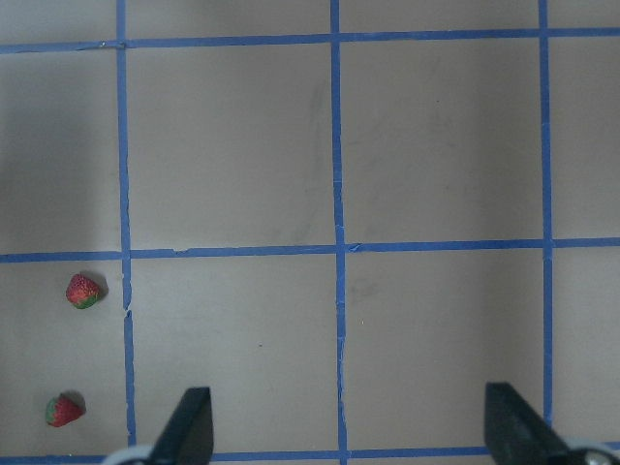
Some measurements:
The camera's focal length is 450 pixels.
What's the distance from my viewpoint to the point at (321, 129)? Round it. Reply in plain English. Maybe 51 centimeters.
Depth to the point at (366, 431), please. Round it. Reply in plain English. Its depth is about 52 centimeters.
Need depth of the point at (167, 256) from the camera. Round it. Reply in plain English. 51 centimeters.
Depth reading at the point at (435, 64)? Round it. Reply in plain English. It's 50 centimeters away.
